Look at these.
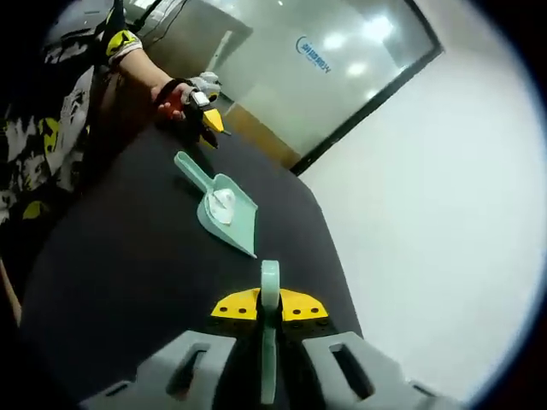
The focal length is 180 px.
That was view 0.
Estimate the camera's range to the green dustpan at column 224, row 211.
0.299 m.
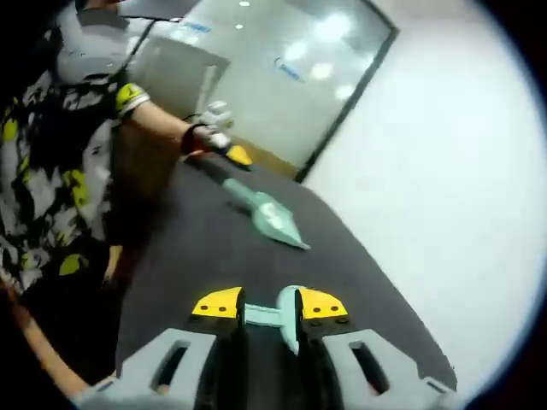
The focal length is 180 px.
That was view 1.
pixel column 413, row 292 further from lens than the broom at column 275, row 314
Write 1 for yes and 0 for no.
1
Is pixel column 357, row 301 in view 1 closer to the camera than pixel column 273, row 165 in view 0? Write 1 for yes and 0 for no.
1
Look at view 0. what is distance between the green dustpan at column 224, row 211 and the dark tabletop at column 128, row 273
0.189 m.
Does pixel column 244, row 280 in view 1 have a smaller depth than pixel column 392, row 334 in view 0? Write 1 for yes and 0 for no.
1
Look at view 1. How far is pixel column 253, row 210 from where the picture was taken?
0.386 m.
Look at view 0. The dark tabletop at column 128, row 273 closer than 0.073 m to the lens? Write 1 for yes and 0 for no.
0
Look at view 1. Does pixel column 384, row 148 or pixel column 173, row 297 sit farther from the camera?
Pixel column 384, row 148.
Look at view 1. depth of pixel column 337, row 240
0.538 m.
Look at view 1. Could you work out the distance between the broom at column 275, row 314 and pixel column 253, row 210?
0.239 m.
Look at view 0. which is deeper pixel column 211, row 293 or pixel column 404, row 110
Pixel column 404, row 110.
